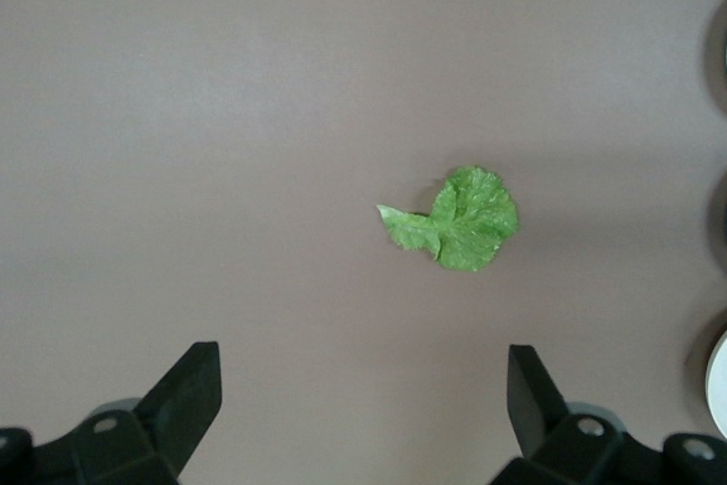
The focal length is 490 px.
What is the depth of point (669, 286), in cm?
62.7
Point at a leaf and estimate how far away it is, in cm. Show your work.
Pixel: (470, 221)
Opposite edges: (404, 249), (510, 199)
Size in the image = sqrt((510 - 404)^2 + (249 - 199)^2) = 117 px
True size ≈ 14.4 cm
Depth = focal length * true size / size in the image = 490 * 14.4 / 117 = 60.3 cm
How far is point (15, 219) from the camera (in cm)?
60.4
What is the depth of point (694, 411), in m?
0.65
